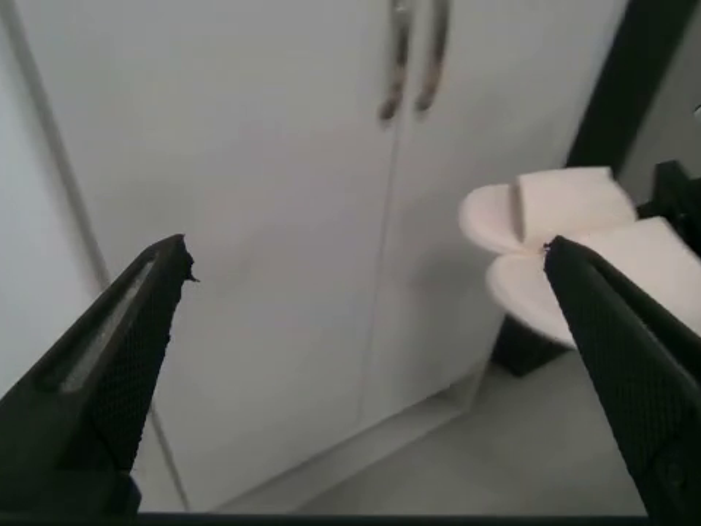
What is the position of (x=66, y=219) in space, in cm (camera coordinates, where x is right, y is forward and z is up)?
(-18.2, 29.5, 2.8)

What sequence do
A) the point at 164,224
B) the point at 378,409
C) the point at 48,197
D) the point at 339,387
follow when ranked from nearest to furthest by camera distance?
the point at 48,197 → the point at 164,224 → the point at 339,387 → the point at 378,409

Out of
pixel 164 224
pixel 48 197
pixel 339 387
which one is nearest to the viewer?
pixel 48 197

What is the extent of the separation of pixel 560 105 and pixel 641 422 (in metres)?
0.551

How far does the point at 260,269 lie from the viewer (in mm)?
417

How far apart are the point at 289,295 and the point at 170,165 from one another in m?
0.184

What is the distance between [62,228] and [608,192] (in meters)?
0.380

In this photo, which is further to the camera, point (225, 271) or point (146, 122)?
point (225, 271)

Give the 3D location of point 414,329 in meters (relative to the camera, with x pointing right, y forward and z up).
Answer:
(0.083, 0.641, -0.089)

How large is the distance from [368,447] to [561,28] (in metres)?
0.697

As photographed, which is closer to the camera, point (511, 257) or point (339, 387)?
point (511, 257)

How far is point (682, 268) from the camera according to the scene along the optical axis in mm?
296

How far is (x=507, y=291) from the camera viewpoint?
332 mm

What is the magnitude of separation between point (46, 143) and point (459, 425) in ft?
2.811

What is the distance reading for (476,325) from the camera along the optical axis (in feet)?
2.458

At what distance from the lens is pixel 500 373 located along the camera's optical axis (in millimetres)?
1024

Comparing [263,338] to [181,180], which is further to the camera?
[263,338]

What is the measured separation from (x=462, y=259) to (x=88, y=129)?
45.4 centimetres

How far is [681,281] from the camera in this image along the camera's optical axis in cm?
29.3

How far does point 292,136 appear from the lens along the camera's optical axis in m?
0.364

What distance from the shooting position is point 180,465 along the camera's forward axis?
0.509 m

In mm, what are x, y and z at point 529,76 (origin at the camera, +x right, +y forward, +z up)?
(186, 506, 195)

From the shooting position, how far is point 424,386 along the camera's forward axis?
0.778m
